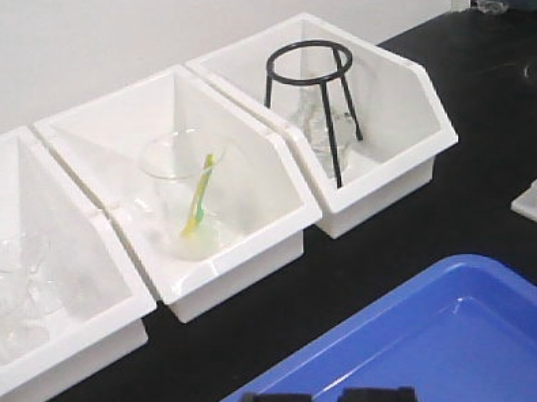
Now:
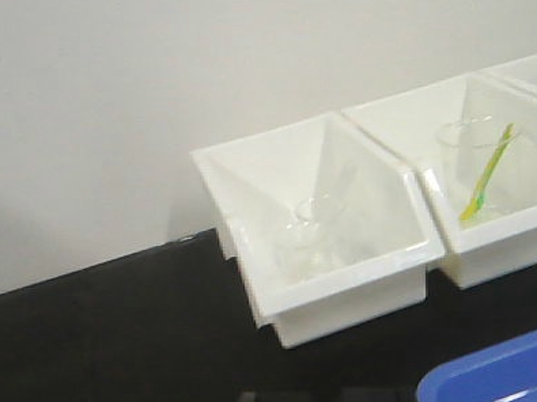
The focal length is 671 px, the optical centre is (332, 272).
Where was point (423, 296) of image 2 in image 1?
[145, 339]
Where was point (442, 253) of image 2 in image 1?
[153, 306]
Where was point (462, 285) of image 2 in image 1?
[185, 320]
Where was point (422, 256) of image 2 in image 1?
[132, 312]
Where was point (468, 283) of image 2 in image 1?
[190, 317]
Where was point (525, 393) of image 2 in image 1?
out of view
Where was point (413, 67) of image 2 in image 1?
[115, 57]
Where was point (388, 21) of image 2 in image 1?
[73, 11]
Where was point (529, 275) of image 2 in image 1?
[249, 297]
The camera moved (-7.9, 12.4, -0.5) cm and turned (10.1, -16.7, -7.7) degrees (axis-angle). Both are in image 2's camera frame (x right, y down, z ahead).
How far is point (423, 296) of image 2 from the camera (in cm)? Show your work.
Match in image 1: (145, 339)
Lens distortion: small
Without the rotation = (145, 339) rotated by (-10.1, 16.7, 7.7) degrees = (327, 444)
Disparity in y = 444 - 296 = 148 px
Pixels from centre = 444 - 272 = 172 px
Depth = (focal length × move down - pixels from centre × move ahead) / disparity = (671 × 12.4 - 172 × (-0.5)) / 148 = (8320.4 - (-86)) / 148 = 8406.4 / 148 = 56.8 cm
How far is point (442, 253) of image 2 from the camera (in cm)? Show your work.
Match in image 1: (153, 306)
Lens distortion: small
Without the rotation = (153, 306) rotated by (-10.1, 16.7, 7.7) degrees = (340, 413)
Disparity in y = 413 - 253 = 160 px
Pixels from centre = 413 - 272 = 141 px
Depth = (focal length × move down - pixels from centre × move ahead) / disparity = (671 × 12.4 - 141 × (-0.5)) / 160 = (8320.4 - (-70.5)) / 160 = 8390.9 / 160 = 52.4 cm
